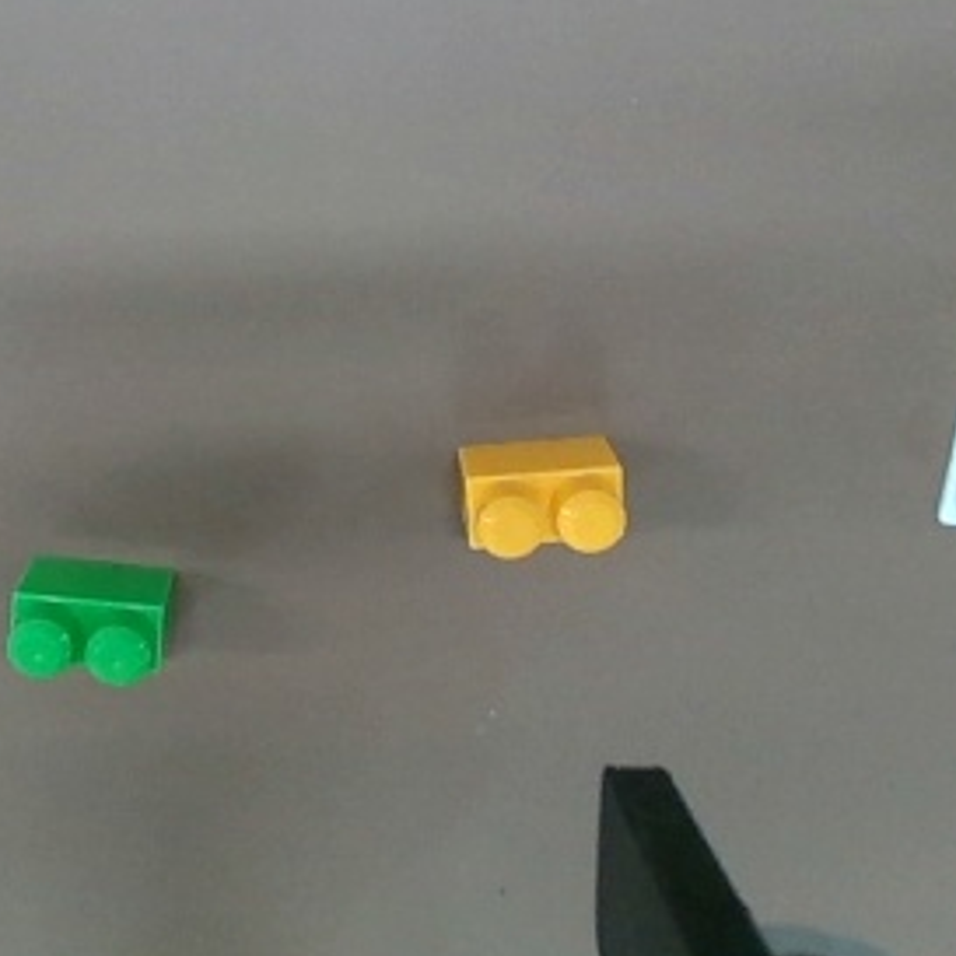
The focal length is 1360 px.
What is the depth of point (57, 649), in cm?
54.3
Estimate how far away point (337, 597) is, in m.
0.591
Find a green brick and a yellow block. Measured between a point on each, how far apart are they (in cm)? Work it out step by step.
Green brick: at (92, 625), depth ≈ 55.2 cm
Yellow block: at (541, 495), depth ≈ 53.8 cm
Gap in the image plane ≈ 18.8 cm
Depth gap = 55.2 - 53.8 = 1.4 cm
Straight-line distance = sqrt(gap in the image plane^2 + depth gap^2) = sqrt(18.8^2 + 1.4^2) = 18.9 cm
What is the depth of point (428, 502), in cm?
58.0
